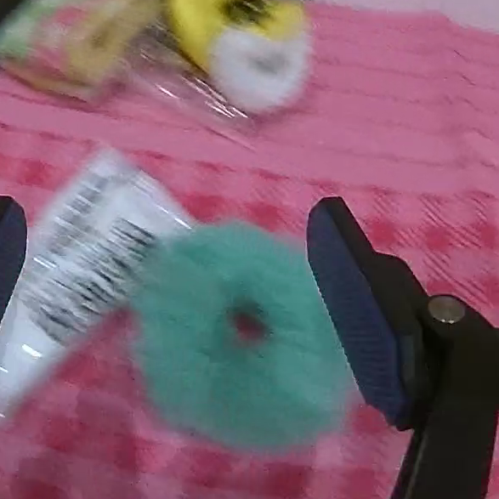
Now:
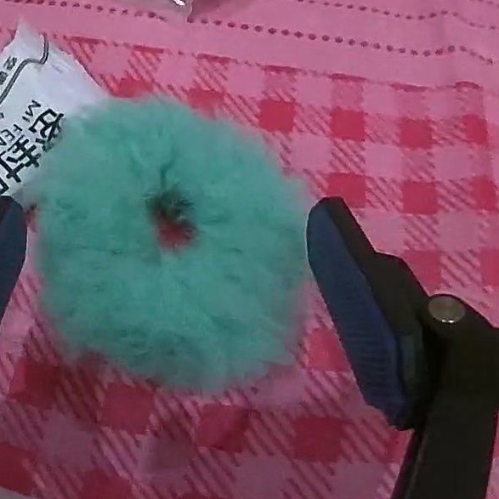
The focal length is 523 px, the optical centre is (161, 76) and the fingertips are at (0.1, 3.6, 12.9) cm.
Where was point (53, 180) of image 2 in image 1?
[150, 292]
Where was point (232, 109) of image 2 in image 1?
[288, 223]
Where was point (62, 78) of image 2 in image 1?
[147, 198]
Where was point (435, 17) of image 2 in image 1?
[455, 130]
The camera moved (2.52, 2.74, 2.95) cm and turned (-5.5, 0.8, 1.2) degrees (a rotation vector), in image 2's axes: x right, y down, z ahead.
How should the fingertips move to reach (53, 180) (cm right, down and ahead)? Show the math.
In image 1: (150, 292)
Lens distortion: large, but it has little effect on this depth
With the camera's turn undone = (150, 292) rotated by (5.5, -0.8, -1.2) degrees = (147, 236)
Parallax in x = 147 - 53 = 94 px
Pixels from centre = 147 - 161 = -14 px
Depth = (focal length * move right - pixels from centre * move ahead) / parallax = (523 * 2.52 - (-14) * 2.95) / 94 = (1317.96 - (-41.3)) / 94 = 1359.26 / 94 = 14.5 cm
Right of the camera: about -3.1 cm
Down from the camera: about 3.0 cm
Offset = (right, down, depth) - fingertips = (-3.1, 3.0, 14.5) - (0.1, 3.6, 12.9) = (-3.2, -0.6, 1.6) cm
If I closed now, would that point be between the fingertips? no
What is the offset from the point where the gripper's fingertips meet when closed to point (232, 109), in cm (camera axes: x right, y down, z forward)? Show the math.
In image 1: (288, 223)
Lens distortion: too large to triangulate
Depth: about 17.9 cm
Right of the camera = (x - centre x) * depth / focal length = (232 - 161) * 17.9 / 523 = 2.4 cm
Down from the camera = (y - centre y) * depth / focal length = (109 - 76) * 17.9 / 523 = 1.1 cm
Offset = (right, down, depth) - fingertips = (2.4, 1.1, 17.9) - (0.1, 3.6, 12.9) = (2.3, -2.5, 5.0) cm
If I closed now, would that point be between the fingertips? no
